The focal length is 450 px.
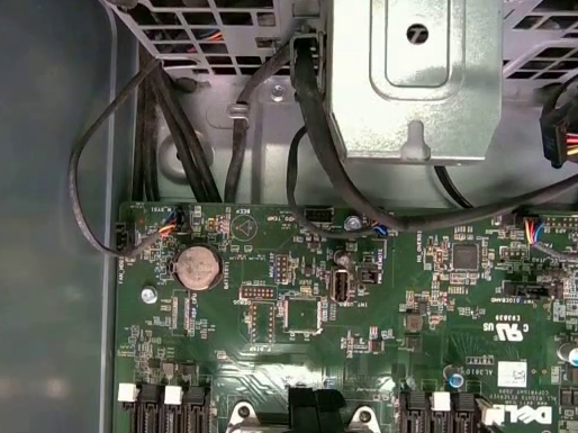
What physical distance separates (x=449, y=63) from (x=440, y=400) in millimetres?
135

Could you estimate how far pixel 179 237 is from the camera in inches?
8.22

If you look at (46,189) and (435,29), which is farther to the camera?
(46,189)

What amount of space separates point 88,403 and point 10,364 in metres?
0.06

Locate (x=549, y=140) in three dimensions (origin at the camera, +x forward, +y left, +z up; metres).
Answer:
(0.171, -0.100, 0.029)

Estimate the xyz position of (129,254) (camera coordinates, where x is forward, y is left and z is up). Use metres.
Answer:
(0.193, 0.070, -0.017)

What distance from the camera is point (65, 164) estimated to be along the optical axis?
16.7cm

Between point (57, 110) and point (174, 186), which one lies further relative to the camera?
point (174, 186)

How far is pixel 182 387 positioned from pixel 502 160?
0.18 metres

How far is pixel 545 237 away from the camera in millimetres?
204

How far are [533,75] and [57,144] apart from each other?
20.8 cm

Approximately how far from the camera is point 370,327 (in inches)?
8.08

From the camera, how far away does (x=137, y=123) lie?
223 millimetres

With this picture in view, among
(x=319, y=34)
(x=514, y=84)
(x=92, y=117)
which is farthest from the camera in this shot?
(x=514, y=84)

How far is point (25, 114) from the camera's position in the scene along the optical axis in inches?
5.55

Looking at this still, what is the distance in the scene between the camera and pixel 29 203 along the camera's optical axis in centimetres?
14.5

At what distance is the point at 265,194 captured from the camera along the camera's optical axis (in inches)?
8.76

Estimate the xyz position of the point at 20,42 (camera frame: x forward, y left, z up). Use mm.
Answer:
(137, 84, 55)

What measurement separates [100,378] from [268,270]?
3.59 inches

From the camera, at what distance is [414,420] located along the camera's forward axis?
19.8 centimetres

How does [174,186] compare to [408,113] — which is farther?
[174,186]

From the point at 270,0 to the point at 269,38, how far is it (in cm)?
2.9

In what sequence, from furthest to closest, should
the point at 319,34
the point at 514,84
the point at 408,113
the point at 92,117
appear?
the point at 514,84, the point at 92,117, the point at 319,34, the point at 408,113
